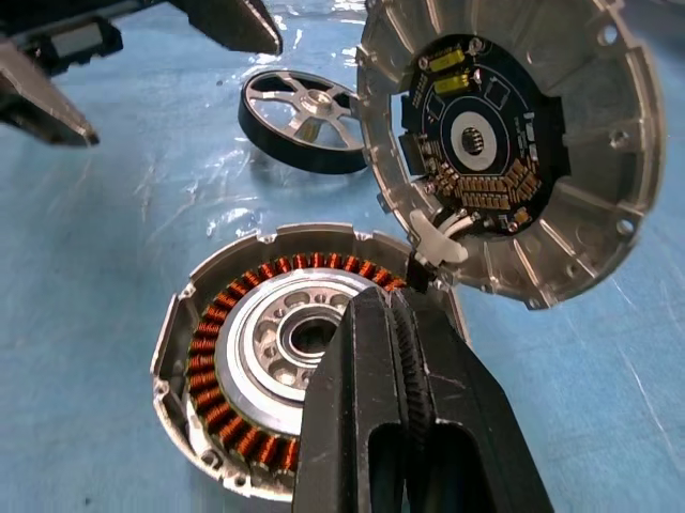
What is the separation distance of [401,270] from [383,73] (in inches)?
2.65

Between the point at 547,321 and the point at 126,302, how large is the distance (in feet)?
0.581

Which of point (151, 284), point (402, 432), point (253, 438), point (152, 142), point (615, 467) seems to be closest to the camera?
point (402, 432)

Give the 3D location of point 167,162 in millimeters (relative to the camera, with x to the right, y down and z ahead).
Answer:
(-99, -57, 246)

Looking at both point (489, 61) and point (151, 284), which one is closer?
point (489, 61)

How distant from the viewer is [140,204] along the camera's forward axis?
220 mm

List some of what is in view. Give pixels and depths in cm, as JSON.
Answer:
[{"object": "rotor", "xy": [306, 119], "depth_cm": 22.9}]

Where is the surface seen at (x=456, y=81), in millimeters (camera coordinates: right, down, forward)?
(30, -45, 106)

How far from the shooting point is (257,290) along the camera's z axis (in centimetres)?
14.6

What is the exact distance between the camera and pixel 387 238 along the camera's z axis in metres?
0.154

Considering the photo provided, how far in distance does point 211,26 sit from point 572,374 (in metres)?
0.195

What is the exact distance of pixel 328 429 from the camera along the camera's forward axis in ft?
0.199

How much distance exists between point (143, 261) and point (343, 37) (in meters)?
0.304

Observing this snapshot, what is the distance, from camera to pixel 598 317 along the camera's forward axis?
0.589 feet

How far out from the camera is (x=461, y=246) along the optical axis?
0.421 ft

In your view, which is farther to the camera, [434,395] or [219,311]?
[219,311]

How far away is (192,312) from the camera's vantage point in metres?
0.142

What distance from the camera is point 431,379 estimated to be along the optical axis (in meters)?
0.066
